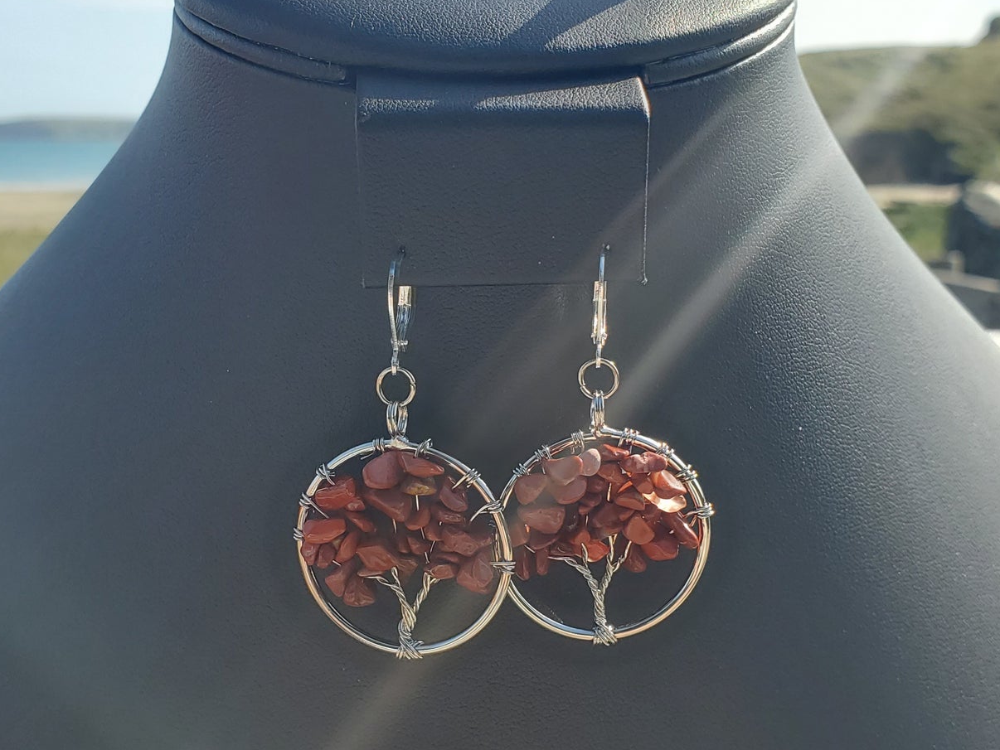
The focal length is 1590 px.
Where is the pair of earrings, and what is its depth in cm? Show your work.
Position in the image: (503, 537)
Endpoints: (293, 534), (713, 510)
Size in pixels = √((713 − 293)² + (534 − 510)²) = 421 px
Physical size ≈ 6.0 cm
Distance from the camera = focal length × physical size / size in pixels = 1590 × 6.0 / 421 = 22.7 cm
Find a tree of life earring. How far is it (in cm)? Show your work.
Position in the image: (402, 527)
Endpoints: (399, 250), (415, 659)
Size in pixels = √((415 − 399)² + (659 − 250)²) = 409 px
Physical size ≈ 5.8 cm
Distance from the camera = focal length × physical size / size in pixels = 1590 × 5.8 / 409 = 22.5 cm
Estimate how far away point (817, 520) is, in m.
0.241
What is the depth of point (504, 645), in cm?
23.2
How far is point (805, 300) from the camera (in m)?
0.254
